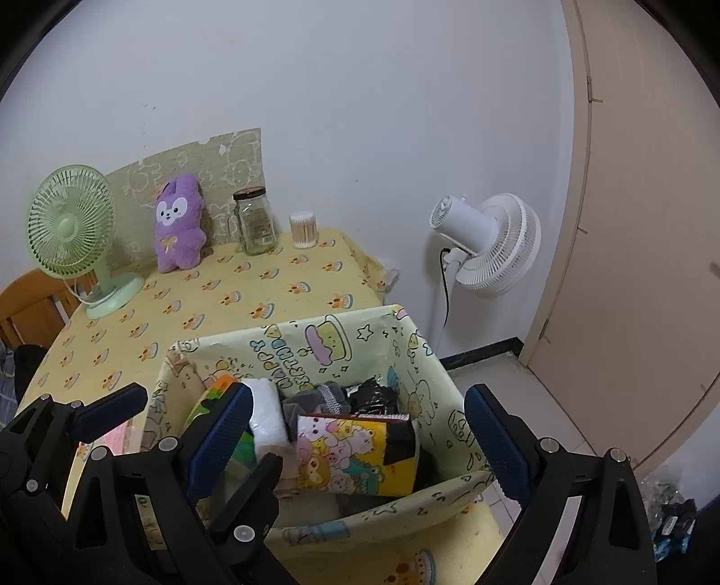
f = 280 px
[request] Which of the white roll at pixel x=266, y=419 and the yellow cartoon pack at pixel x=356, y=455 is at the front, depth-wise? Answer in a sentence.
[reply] Comparing the white roll at pixel x=266, y=419 with the yellow cartoon pack at pixel x=356, y=455, the nearer to the camera is the yellow cartoon pack.
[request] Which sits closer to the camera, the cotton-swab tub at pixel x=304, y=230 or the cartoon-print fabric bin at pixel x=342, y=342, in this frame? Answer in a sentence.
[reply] Between the cotton-swab tub at pixel x=304, y=230 and the cartoon-print fabric bin at pixel x=342, y=342, the lens is nearest to the cartoon-print fabric bin.
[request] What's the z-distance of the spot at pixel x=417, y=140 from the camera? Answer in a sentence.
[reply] The spot at pixel x=417, y=140 lies at roughly 24.4 inches from the camera.
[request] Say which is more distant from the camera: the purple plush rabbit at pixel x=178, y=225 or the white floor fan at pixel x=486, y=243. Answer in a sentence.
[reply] Of the purple plush rabbit at pixel x=178, y=225 and the white floor fan at pixel x=486, y=243, the more distant from the viewpoint is the white floor fan.
